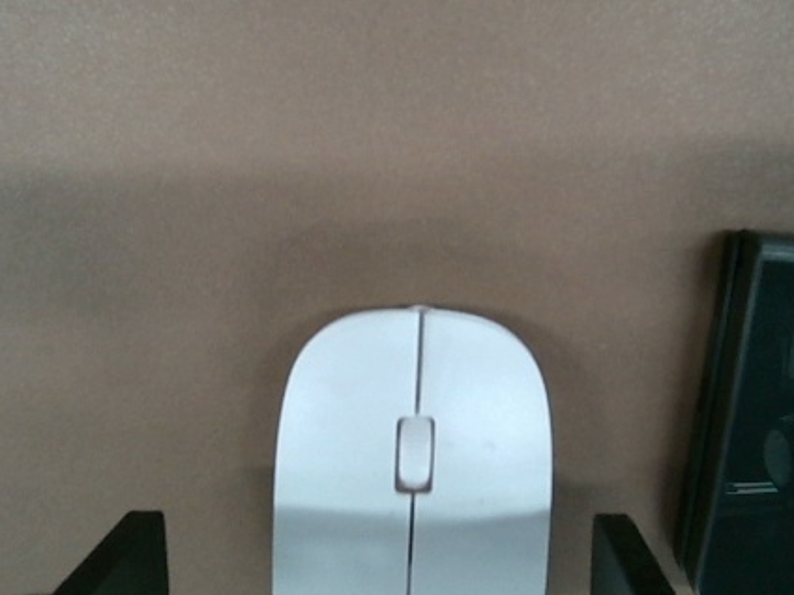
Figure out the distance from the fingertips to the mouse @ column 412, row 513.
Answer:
2.8 centimeters.
